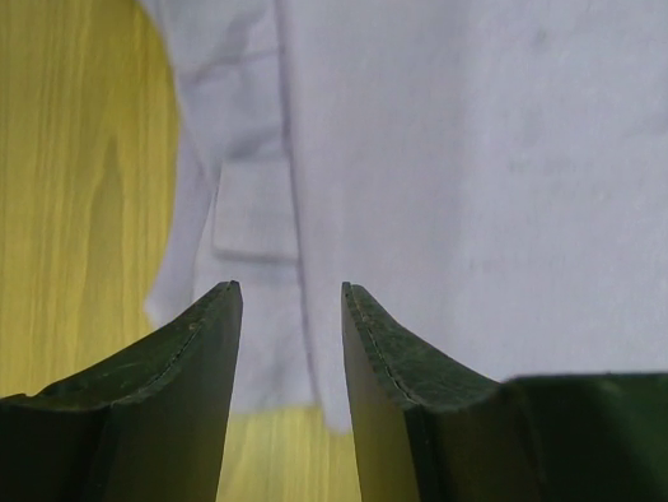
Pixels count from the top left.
(1) depth of the point at (274, 486)
A rough figure will do. Say it as you would aloud.
Solution: Two hundred sixty millimetres.
(2) Depth estimate for the point at (545, 326), please. A rough figure will do. Say it as you would aloud.
Solution: Two hundred fifty-eight millimetres.
(3) In terms of distance from the camera, does the point at (421, 399) exceed the point at (159, 247)? (Y/N)
Solution: N.
(4) Has the point at (323, 93) got more than 400 millimetres of space between it and the camera? (Y/N)
Solution: N.
(5) Can you tell how far the point at (487, 130) is from the camera? A rough figure will do. Say it as you would aloud.
Solution: Two hundred fifty-three millimetres.
(6) Find the real distance, not the image one, between the point at (159, 247) and the point at (323, 93). A rough figure will do. Say it as you would aloud.
Solution: One hundred fifteen millimetres.
(7) Would you say the point at (654, 59) lies more than 200 millimetres from where the camera is? (Y/N)
Solution: Y.
